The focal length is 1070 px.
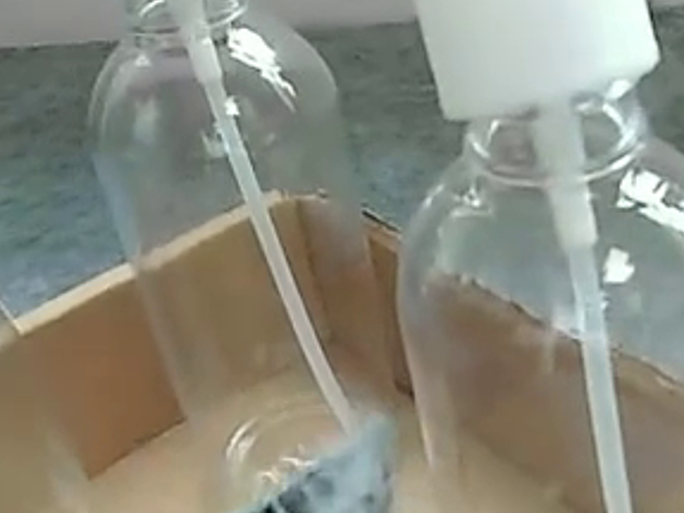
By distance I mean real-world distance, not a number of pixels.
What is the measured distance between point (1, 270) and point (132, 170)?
158mm

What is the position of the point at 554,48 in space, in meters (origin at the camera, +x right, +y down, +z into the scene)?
(0.021, -0.020, 0.105)

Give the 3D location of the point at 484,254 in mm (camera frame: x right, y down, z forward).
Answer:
(16, 0, 117)

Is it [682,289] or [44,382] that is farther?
[44,382]

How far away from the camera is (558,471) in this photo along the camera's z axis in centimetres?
13.2

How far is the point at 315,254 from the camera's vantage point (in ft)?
0.624

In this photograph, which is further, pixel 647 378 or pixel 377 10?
pixel 377 10

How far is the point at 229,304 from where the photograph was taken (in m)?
0.188

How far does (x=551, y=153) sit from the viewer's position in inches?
4.27

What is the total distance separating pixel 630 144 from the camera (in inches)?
4.44

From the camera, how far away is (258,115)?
17.1cm

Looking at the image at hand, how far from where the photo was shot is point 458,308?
0.122 meters

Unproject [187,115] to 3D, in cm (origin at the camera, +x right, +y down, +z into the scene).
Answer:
(-2.4, -2.2, 16.9)

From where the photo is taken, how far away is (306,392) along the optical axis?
0.203 meters

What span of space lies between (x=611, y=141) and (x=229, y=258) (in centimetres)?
8.6

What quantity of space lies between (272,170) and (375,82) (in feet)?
0.651

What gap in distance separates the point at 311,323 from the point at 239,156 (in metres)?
0.038

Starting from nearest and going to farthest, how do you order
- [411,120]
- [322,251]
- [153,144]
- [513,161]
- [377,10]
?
[513,161]
[153,144]
[322,251]
[411,120]
[377,10]

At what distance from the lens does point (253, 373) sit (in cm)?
20.0

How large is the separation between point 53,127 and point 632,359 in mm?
304

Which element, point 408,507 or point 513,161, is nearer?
point 513,161

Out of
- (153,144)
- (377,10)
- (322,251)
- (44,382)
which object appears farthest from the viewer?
(377,10)

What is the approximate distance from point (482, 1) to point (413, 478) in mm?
131
